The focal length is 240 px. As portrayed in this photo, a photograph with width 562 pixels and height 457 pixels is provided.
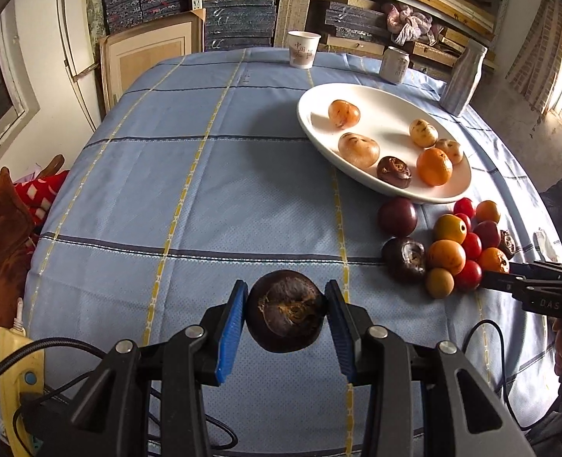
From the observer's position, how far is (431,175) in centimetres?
23.3

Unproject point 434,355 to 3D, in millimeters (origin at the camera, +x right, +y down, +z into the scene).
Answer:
(53, 44, 61)

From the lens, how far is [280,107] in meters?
0.334

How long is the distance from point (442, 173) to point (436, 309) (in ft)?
0.498

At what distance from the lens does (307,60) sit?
1.421ft

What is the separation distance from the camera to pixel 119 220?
0.206m

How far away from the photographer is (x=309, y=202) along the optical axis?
23.4 centimetres

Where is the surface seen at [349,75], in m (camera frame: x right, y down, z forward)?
(0.156, -0.353, 0.453)

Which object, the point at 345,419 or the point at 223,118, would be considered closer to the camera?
the point at 345,419

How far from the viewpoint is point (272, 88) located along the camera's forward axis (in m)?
0.372

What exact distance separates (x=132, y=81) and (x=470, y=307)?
5.193ft

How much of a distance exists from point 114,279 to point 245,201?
0.147 metres

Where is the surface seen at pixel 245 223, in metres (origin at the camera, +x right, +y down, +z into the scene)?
(-0.032, -0.004, 0.216)

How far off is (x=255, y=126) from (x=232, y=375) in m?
0.287

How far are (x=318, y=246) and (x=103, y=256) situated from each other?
8.13 inches

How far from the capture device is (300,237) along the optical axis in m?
0.212

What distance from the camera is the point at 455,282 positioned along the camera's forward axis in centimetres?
18.4

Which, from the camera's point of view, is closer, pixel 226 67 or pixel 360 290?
pixel 360 290

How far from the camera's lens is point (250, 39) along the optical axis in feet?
3.331

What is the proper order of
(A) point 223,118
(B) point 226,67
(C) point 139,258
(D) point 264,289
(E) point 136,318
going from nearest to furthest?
(D) point 264,289 → (E) point 136,318 → (C) point 139,258 → (A) point 223,118 → (B) point 226,67

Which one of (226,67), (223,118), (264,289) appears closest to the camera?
(264,289)

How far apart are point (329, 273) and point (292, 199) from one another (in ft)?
0.272

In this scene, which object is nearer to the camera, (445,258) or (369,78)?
(445,258)
